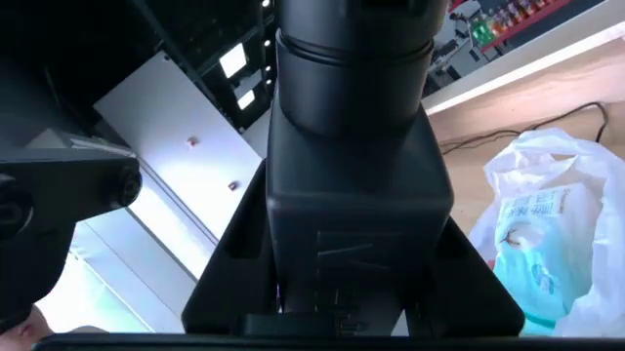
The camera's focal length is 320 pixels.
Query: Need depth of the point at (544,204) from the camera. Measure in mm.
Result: That's 376mm.
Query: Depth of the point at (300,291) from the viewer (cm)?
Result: The camera is 8.2cm from the point at (300,291).
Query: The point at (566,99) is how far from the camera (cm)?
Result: 70.0cm, roughly.
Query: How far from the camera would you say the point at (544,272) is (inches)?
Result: Roughly 12.2in from the viewpoint.
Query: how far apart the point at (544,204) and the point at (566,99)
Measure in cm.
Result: About 47.6cm, straight-line.
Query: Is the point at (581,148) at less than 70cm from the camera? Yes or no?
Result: Yes.
